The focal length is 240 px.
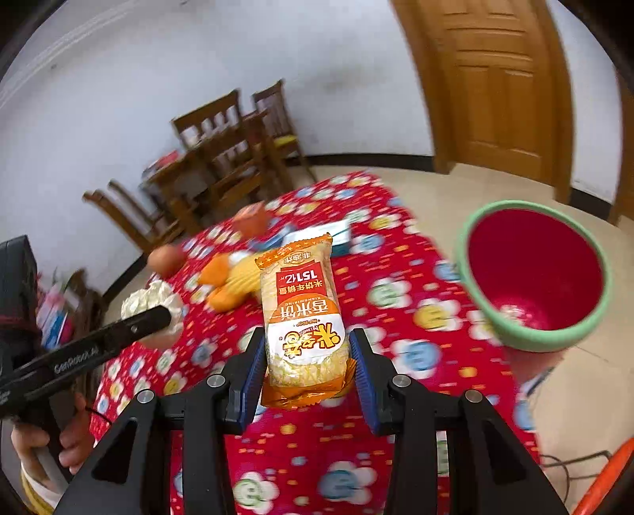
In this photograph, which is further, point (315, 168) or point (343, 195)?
point (315, 168)

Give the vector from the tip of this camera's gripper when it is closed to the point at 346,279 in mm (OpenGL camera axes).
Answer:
(37, 28, -137)

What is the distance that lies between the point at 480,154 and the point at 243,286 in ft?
5.939

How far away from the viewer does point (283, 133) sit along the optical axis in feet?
5.670

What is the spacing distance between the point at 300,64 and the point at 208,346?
2.133m

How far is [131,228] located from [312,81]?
1715 millimetres

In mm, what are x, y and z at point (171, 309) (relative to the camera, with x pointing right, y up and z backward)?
(-117, -32, -179)

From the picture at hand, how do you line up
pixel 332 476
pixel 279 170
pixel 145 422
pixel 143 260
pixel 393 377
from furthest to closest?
pixel 143 260 > pixel 279 170 > pixel 332 476 > pixel 393 377 > pixel 145 422

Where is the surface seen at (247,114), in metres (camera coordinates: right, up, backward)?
(-0.708, 1.728, -2.232)

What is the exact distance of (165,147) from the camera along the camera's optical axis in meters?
1.837

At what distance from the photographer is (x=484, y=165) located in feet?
4.254

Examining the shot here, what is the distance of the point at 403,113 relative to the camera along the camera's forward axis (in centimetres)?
131.3

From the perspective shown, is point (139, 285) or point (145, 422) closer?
point (145, 422)

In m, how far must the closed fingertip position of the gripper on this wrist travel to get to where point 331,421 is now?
0.086

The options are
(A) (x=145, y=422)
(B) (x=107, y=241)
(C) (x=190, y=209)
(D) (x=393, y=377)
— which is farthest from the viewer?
(B) (x=107, y=241)

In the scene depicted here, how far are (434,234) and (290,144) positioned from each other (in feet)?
3.894

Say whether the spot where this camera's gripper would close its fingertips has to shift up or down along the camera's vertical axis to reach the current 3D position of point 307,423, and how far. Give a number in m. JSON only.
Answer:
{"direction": "down", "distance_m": 0.083}

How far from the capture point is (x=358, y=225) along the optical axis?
33.3 centimetres

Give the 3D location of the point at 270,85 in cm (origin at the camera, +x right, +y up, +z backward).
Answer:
(-38.9, 176.3, -181.7)

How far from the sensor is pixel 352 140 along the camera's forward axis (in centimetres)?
178.8

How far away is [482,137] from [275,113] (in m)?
1.538

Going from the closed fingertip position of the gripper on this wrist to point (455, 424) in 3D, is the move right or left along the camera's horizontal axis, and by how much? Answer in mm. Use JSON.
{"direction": "right", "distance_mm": 46}

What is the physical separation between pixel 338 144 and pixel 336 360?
2149 millimetres

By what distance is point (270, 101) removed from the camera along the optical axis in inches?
62.50

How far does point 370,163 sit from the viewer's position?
5.990ft

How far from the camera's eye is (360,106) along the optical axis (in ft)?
4.873

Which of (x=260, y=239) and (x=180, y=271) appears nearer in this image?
(x=260, y=239)
